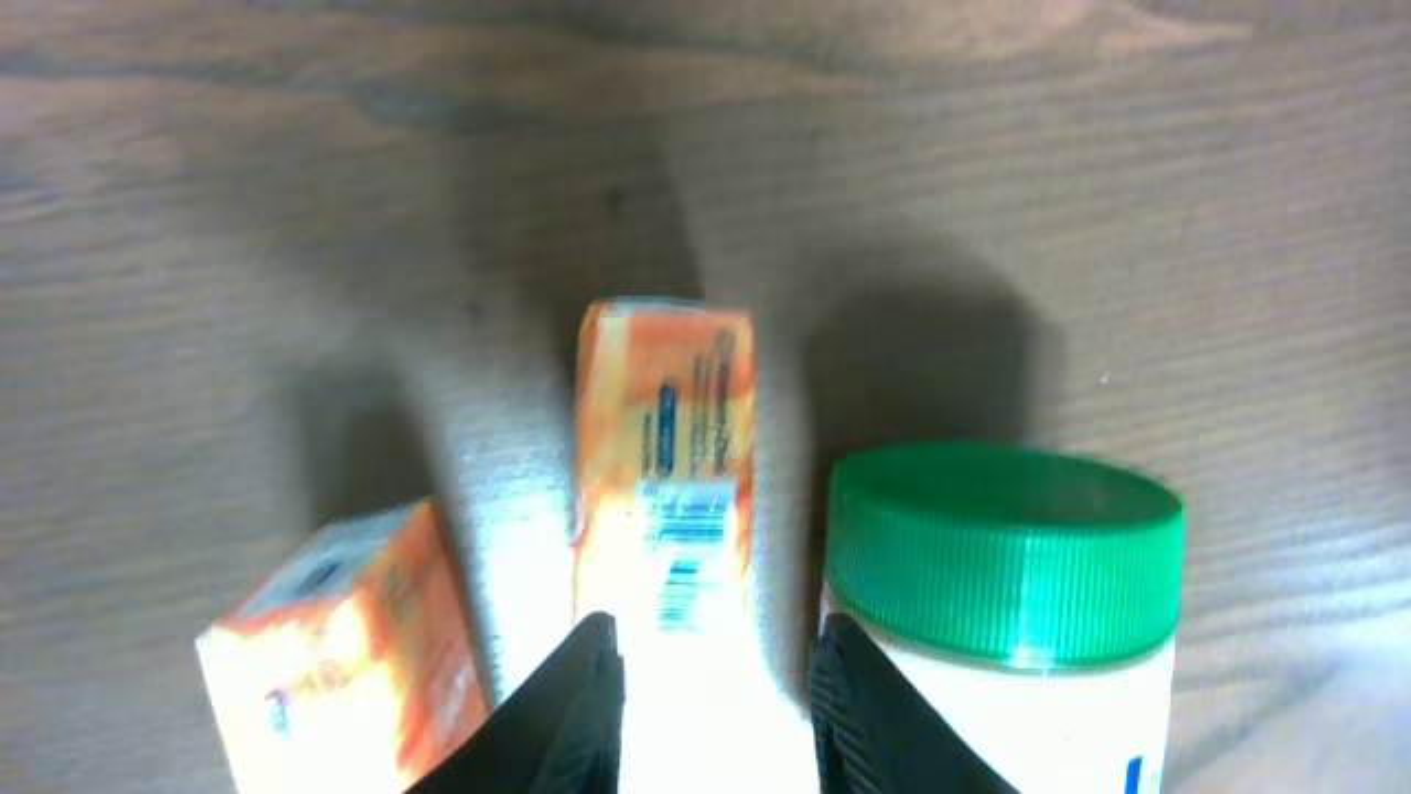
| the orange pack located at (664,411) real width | 2.8 centimetres |
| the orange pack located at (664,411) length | 5.4 centimetres |
